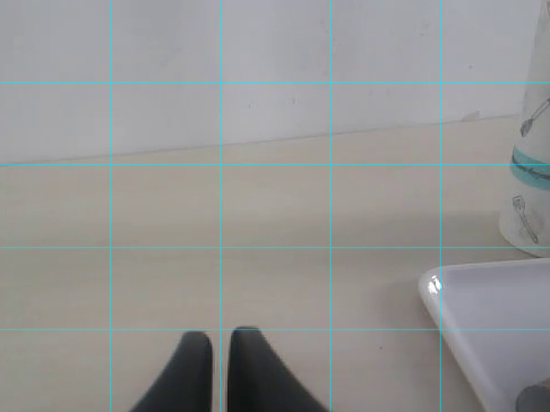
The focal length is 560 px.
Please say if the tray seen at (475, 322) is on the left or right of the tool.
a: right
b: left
a
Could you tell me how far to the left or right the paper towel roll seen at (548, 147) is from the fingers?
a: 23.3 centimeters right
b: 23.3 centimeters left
a
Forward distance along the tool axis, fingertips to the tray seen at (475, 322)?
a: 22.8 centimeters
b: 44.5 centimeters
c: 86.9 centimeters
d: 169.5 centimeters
a
